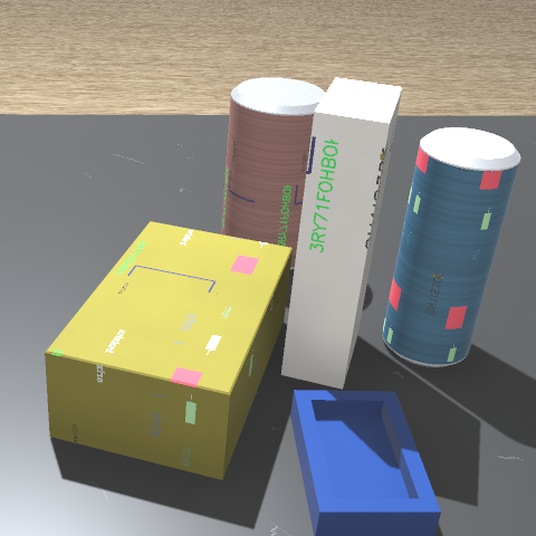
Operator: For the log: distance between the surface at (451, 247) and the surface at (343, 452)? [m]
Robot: approximately 0.126 meters
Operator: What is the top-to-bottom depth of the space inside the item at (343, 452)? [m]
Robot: approximately 0.010 meters
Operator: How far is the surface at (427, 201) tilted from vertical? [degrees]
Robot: approximately 0 degrees
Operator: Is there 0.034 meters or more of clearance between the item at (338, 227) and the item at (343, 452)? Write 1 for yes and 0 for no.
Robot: 0
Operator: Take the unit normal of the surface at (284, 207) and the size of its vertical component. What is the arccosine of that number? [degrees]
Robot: approximately 90 degrees
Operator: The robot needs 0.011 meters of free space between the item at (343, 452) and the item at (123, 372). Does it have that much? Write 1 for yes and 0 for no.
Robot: 1
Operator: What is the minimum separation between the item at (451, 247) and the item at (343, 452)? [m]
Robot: approximately 0.051 meters
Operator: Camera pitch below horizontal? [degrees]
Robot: approximately 30 degrees
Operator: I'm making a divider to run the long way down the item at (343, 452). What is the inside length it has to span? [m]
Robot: approximately 0.068 meters
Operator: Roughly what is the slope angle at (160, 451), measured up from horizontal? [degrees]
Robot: approximately 90 degrees
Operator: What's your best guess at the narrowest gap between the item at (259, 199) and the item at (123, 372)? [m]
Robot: approximately 0.050 meters
